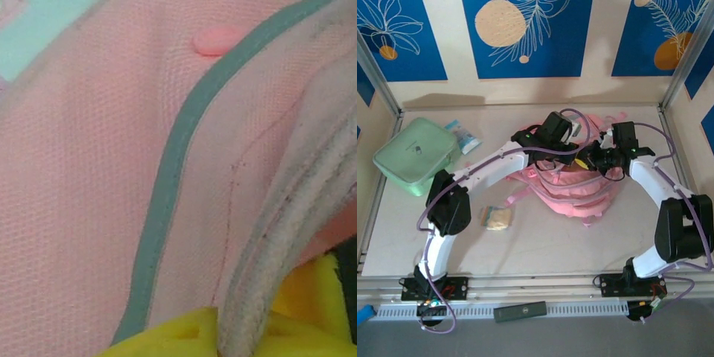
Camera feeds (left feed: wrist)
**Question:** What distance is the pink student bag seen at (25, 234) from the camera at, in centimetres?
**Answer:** 15.8 cm

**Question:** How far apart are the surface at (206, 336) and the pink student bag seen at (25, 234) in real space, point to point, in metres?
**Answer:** 0.096 m

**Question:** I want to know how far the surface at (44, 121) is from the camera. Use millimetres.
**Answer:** 171 mm

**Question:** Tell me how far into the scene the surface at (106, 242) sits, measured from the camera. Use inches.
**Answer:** 6.2 in

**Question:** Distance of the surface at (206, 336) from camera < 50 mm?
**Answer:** no

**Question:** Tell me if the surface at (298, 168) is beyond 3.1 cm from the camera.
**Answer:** yes

